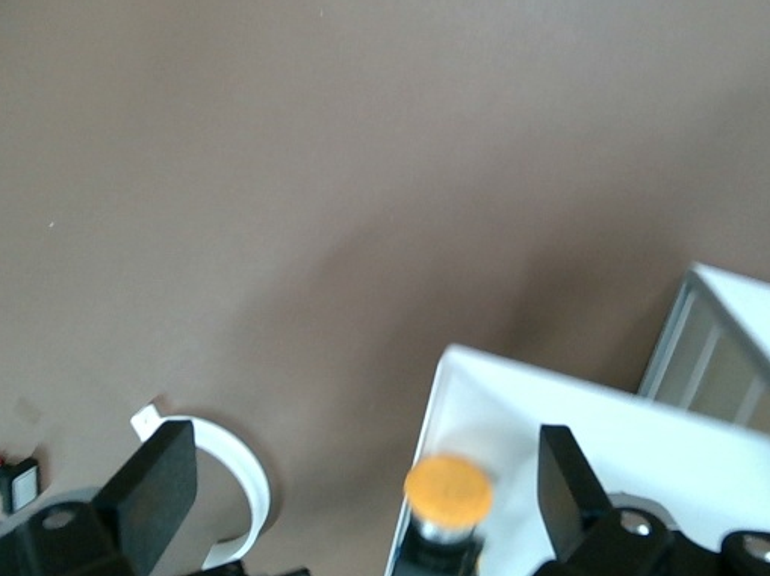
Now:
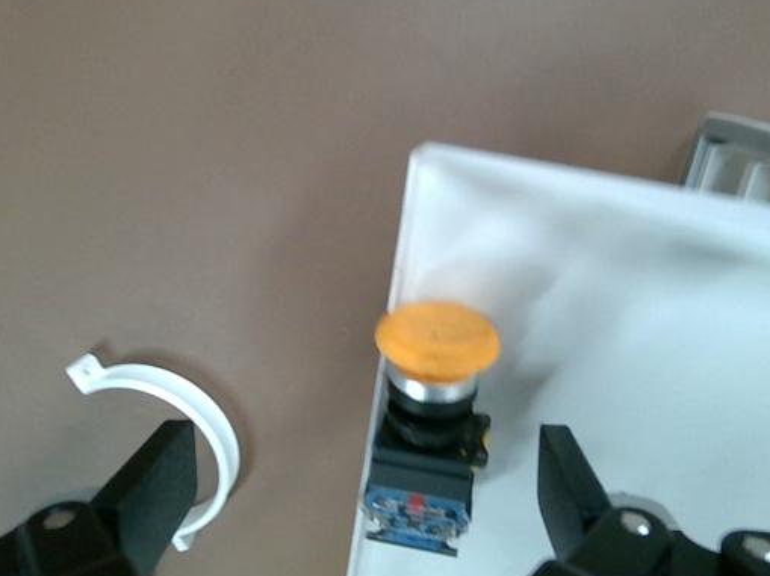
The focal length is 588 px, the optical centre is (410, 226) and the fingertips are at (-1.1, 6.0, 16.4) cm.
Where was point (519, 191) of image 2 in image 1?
[518, 400]
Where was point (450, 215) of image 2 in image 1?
[465, 399]
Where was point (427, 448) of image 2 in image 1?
[434, 567]
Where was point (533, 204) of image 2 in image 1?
[527, 410]
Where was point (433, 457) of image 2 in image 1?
[438, 574]
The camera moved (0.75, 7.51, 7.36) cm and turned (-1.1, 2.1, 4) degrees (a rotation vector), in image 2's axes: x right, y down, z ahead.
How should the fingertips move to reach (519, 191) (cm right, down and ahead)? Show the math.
Same point in image 1: (518, 400)
Lens distortion: small
Without the rotation = (518, 400) rotated by (1.1, -2.1, -4) degrees = (507, 380)
Disparity in y = 380 − 191 = 189 px
Pixels from centre = 380 − 226 = 154 px
Depth = (focal length × move down − pixels from centre × move ahead) ÷ disparity = (588 × 7.51 − 154 × 7.36) ÷ 189 = (4415.88 − 1133.44) ÷ 189 = 3282.44 ÷ 189 = 17.4 cm
Right of the camera = (x − centre x) × depth ÷ focal length = (519 − 410) × 17.4 ÷ 588 = 3.2 cm
Down from the camera = (y − centre y) × depth ÷ focal length = (191 − 226) × 17.4 ÷ 588 = -1.0 cm
From the fingertips = (right, down, depth) − fingertips = (3.2, -1.0, 17.4) − (-1.1, 6.0, 16.4) = (4.3, -7.0, 1.0) cm
Would closing now pinch that exact spot? no
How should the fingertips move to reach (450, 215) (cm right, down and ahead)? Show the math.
Same point in image 1: (465, 399)
Lens distortion: small
Without the rotation = (465, 399) rotated by (1.1, -2.1, -4) degrees = (455, 383)
Disparity in y = 383 − 215 = 168 px
Pixels from centre = 383 − 226 = 157 px
Depth = (focal length × move down − pixels from centre × move ahead) ÷ disparity = (588 × 7.51 − 157 × 7.36) ÷ 168 = (4415.88 − 1155.52) ÷ 168 = 3260.36 ÷ 168 = 19.4 cm
Right of the camera = (x − centre x) × depth ÷ focal length = (450 − 410) × 19.4 ÷ 588 = 1.3 cm
Down from the camera = (y − centre y) × depth ÷ focal length = (215 − 226) × 19.4 ÷ 588 = -0.4 cm
From the fingertips = (right, down, depth) − fingertips = (1.3, -0.4, 19.4) − (-1.1, 6.0, 16.4) = (2.4, -6.4, 3.0) cm
Would closing now pinch that exact spot? no
